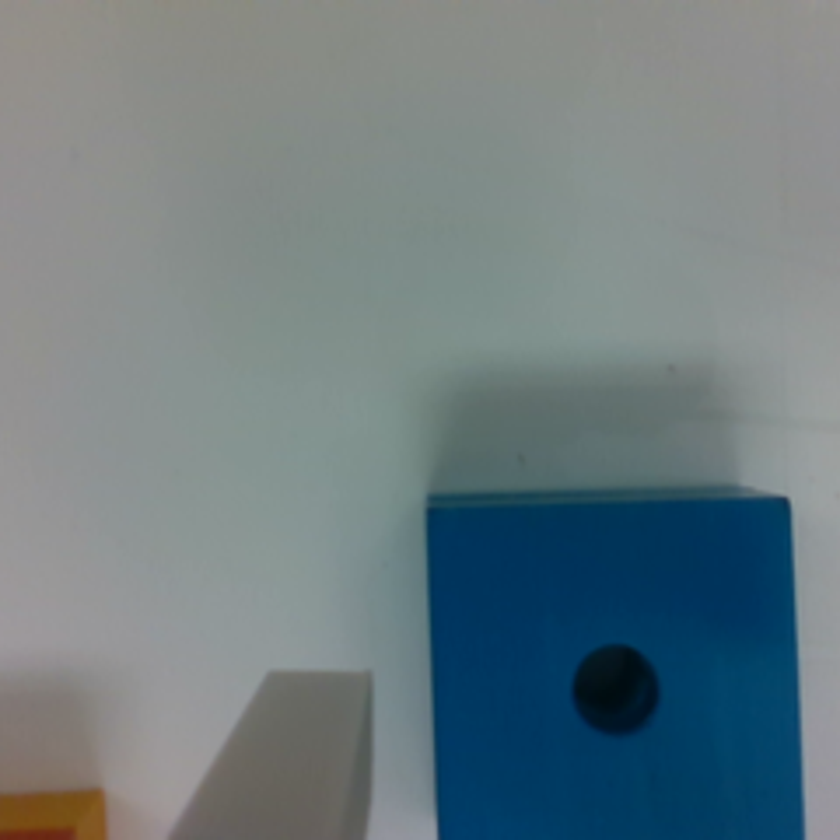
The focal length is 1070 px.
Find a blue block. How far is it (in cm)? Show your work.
Pixel: (617, 628)
Opposite edges: (436, 674), (796, 662)
Apparent size = sqrt((796 - 436)**2 + (674 - 662)**2) = 360 px
True size ~ 6.8 cm
Distance = focal length * true size / apparent size = 1070 * 6.8 / 360 = 20.2 cm
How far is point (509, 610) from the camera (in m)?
0.203
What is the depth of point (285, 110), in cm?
22.9
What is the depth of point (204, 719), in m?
0.231
